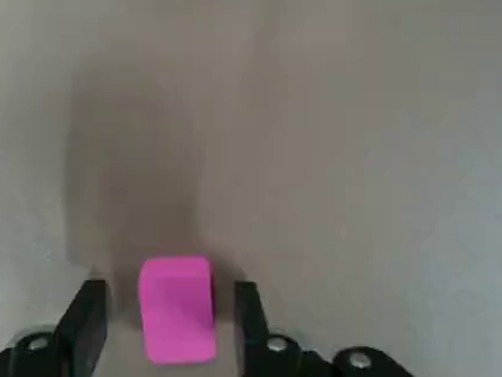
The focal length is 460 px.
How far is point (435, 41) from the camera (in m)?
0.137
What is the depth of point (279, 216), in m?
0.151
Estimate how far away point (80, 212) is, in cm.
15.2
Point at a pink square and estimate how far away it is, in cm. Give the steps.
Location: (174, 284)
Edges: (173, 257), (180, 362)
Span in the image = √((180 − 173)² + (362 − 257)²) = 105 px
Actual span ≈ 3.5 cm
Distance = focal length × actual span / span in the image = 460 × 3.5 / 105 = 15.3 cm
